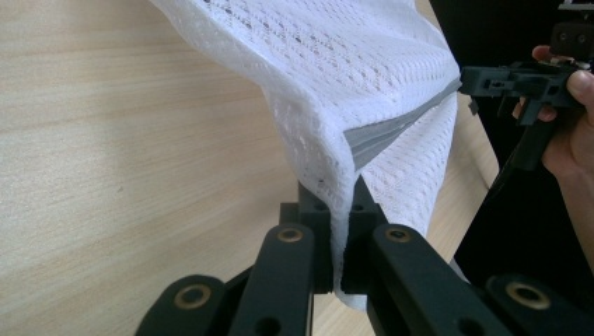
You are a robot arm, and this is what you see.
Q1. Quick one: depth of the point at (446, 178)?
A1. approx. 0.348 m

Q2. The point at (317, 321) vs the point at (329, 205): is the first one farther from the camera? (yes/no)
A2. yes

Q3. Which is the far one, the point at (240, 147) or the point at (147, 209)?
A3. the point at (240, 147)

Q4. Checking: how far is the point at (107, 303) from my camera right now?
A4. approx. 0.108 m

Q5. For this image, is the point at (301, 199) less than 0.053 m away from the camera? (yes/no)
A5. no

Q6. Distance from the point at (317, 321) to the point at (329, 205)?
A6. approx. 0.113 m

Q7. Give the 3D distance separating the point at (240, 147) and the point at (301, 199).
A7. approx. 0.085 m

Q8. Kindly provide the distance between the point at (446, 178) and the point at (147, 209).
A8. approx. 0.322 m

